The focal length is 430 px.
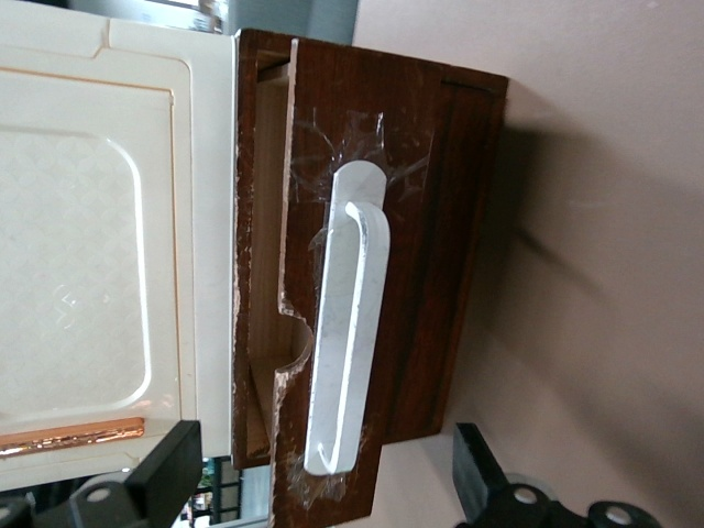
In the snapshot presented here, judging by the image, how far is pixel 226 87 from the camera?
289 millimetres

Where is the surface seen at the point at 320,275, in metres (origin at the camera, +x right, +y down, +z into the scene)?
(-0.020, 0.003, 0.248)

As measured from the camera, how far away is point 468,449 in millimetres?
127

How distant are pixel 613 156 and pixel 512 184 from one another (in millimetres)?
90

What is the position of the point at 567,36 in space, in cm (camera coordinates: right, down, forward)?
(14.1, -15.6, 28.2)

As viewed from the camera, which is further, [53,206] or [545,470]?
[545,470]

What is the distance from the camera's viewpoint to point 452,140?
0.344 m

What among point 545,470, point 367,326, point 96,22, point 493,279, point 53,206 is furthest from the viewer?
point 493,279

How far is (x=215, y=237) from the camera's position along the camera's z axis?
318 mm

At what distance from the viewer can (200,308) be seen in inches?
13.01

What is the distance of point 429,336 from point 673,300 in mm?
208

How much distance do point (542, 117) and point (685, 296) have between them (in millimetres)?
156

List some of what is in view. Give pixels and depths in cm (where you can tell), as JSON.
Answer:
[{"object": "white bar handle", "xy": [347, 329]}, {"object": "cream panel", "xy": [88, 254], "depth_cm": 29.4}, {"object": "orange-brown strip handle", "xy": [72, 437], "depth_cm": 32.8}]

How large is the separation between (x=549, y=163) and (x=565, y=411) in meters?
0.174

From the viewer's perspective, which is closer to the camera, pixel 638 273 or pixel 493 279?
pixel 638 273

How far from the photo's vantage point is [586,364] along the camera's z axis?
0.276 m

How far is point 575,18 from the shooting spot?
0.902 ft

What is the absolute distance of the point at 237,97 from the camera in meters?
0.286
